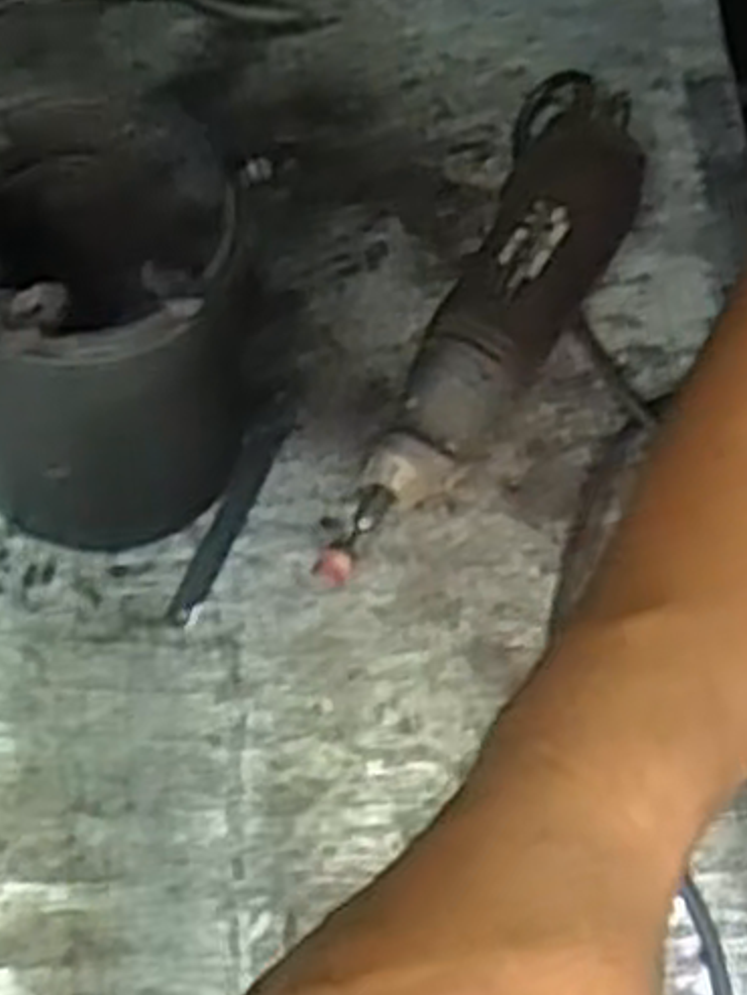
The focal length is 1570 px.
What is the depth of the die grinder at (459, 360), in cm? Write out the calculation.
Opposite edges: (574, 72), (344, 581)
Actual size ≈ 23.2 cm
Size in pixels = √((574 − 344)² + (581 − 72)²) = 559 px
Distance = focal length × actual size ÷ size in pixels = 1570 × 23.2 ÷ 559 = 65.2 cm
